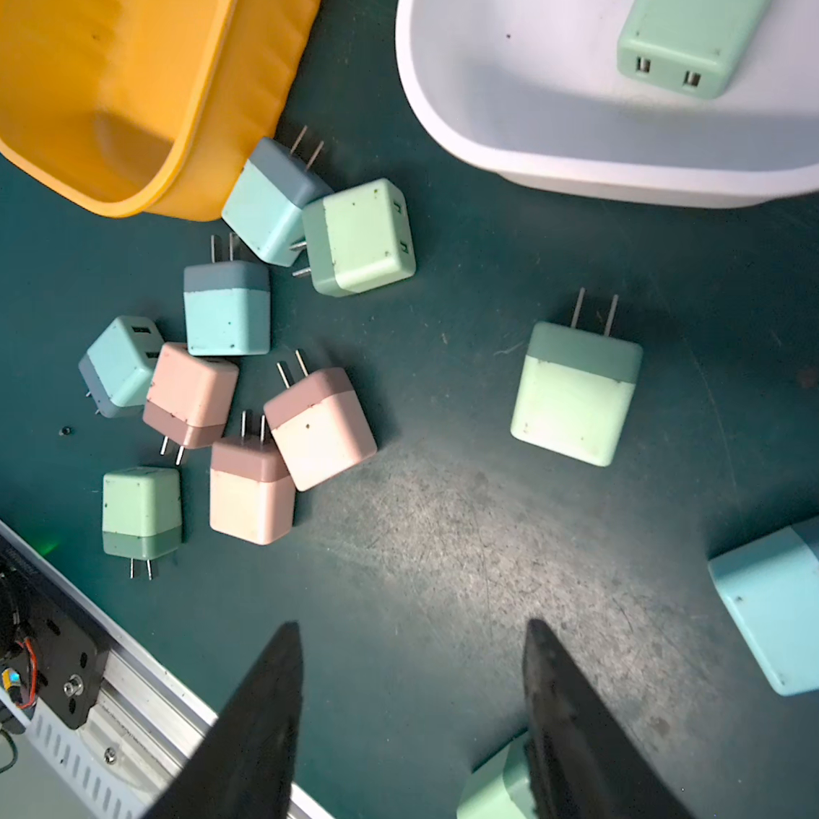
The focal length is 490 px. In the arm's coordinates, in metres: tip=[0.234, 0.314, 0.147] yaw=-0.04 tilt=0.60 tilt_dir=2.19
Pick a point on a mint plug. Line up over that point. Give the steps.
Mint plug: at (497, 796)
Spot straight below the gripper: (530, 508)
Offset right in the picture ≈ -0.010 m
Offset up in the picture ≈ -0.108 m
Picture right, in the arm's axes = (cos(yaw), sin(yaw)) = (cos(-0.04), sin(-0.04)) = (0.999, -0.040)
Picture up, in the arm's axes = (-sin(yaw), cos(yaw)) = (0.040, 0.999)
Move = offset right × picture right + offset up × picture up = -0.010 × (0.999, -0.040) + (-0.108) × (0.040, 0.999) = (-0.014, -0.107) m
Goal = tip + move = (0.234, 0.314) + (-0.014, -0.107) = (0.220, 0.207) m
Length of the move = √((-0.014)² + (-0.107)²) = 0.108 m
Lined up before moving (within 0.02 m)? 0.108 ≥ 0.02, so no
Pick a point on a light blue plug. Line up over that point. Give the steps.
Light blue plug: at (818, 609)
Spot straight below the gripper: (530, 508)
Offset right in the picture ≈ 0.096 m
Offset up in the picture ≈ -0.016 m
Picture right, in the arm's axes = (cos(yaw), sin(yaw)) = (cos(-0.04), sin(-0.04)) = (0.999, -0.040)
Picture up, in the arm's axes = (-sin(yaw), cos(yaw)) = (0.040, 0.999)
Move = offset right × picture right + offset up × picture up = 0.096 × (0.999, -0.040) + (-0.016) × (0.040, 0.999) = (0.095, -0.020) m
Goal = tip + move = (0.234, 0.314) + (0.095, -0.020) = (0.329, 0.294) m
Length of the move = √(0.095² + (-0.020)²) = 0.097 m
Lined up before moving (within 0.02 m)? 0.097 ≥ 0.02, so no
